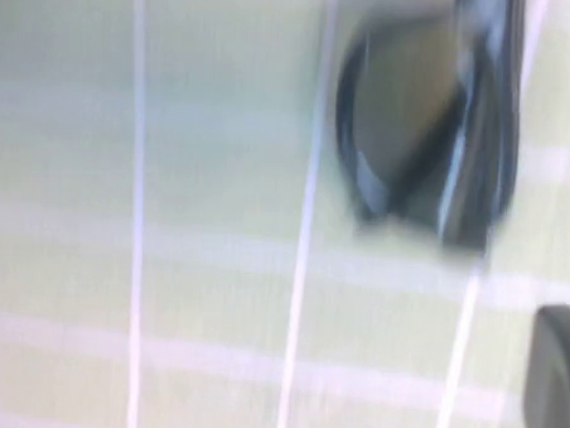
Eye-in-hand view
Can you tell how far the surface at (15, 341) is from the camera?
About 9.3 inches.

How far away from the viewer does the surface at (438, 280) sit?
About 8.2 inches.

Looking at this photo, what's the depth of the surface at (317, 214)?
About 8.1 inches.

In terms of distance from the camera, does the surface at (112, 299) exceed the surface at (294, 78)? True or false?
True.

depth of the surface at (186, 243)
About 8.5 inches.

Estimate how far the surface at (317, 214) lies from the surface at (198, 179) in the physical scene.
About 1.3 inches.

